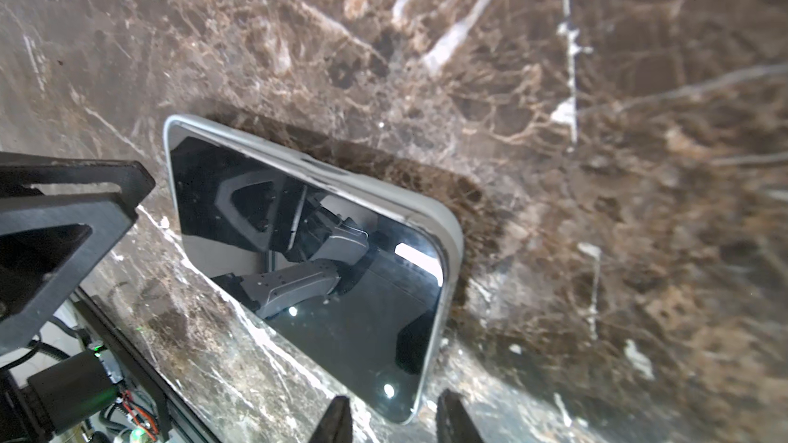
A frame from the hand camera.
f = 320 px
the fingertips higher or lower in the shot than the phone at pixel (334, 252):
lower
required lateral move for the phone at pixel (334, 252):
left
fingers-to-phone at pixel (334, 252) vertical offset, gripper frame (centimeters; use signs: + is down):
-3.6
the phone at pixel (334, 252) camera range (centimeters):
10.2
